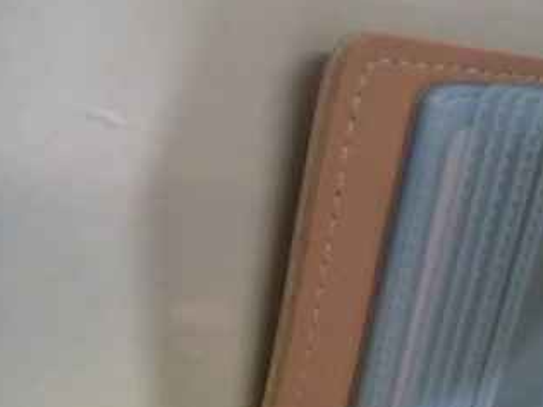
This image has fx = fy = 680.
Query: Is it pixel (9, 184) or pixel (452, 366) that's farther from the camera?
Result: Pixel (452, 366)
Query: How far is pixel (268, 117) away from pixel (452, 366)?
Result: 1.7 inches
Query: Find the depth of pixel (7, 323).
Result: 2.6 inches
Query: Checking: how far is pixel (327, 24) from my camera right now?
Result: 3.1 inches
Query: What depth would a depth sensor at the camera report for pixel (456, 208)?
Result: 3.3 inches
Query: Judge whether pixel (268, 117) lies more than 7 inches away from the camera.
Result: Nope
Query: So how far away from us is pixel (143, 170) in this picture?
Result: 2.8 inches
